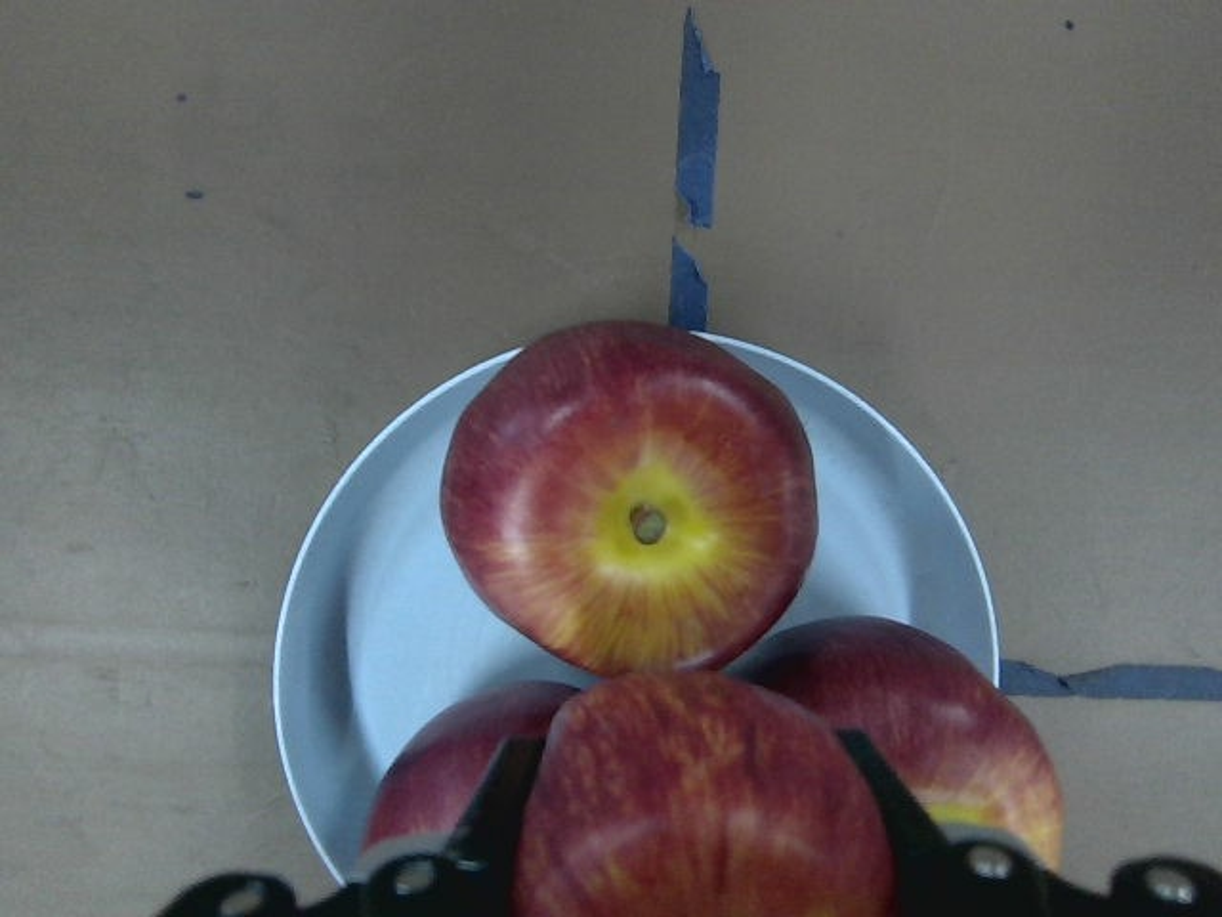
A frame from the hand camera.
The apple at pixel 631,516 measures 2.9 in across.
